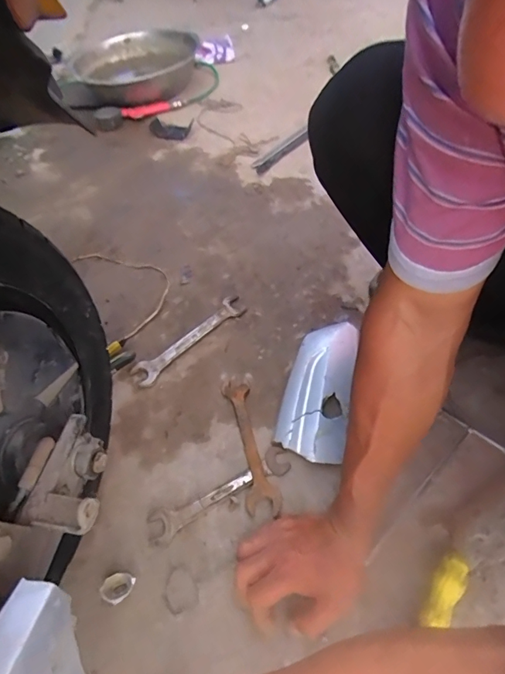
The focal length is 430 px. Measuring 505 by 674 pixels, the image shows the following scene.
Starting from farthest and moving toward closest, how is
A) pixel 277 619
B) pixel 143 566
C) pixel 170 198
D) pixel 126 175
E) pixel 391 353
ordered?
pixel 126 175, pixel 170 198, pixel 143 566, pixel 277 619, pixel 391 353

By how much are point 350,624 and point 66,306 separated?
1.425 feet

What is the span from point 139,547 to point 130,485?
78 mm

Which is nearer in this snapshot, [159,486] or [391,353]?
[391,353]

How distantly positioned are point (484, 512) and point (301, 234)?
529 mm

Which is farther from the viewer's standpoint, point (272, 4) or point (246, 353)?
point (272, 4)

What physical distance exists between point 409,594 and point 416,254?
0.367m

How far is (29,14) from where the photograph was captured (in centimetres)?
21.9

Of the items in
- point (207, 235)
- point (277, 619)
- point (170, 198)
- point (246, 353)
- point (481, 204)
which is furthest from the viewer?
point (170, 198)

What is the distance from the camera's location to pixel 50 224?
91.3 centimetres

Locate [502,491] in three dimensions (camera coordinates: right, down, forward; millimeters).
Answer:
(300, 185, 510)

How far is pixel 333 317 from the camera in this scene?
68.4 centimetres

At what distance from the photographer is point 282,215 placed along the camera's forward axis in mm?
830

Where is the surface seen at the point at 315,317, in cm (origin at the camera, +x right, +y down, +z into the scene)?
(10.2, -3.2, 68.9)

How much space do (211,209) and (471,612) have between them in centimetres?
76.3

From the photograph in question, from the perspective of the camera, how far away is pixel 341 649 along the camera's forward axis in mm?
267

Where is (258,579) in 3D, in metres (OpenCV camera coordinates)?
(0.006, 0.246, 0.431)

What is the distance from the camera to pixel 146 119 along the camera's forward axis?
1177 millimetres

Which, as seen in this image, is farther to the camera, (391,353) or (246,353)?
(246,353)

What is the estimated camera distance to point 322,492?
52.6 centimetres

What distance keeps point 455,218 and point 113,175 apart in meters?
0.922

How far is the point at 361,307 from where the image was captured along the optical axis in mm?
686

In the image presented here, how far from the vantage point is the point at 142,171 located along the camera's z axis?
1.012 m
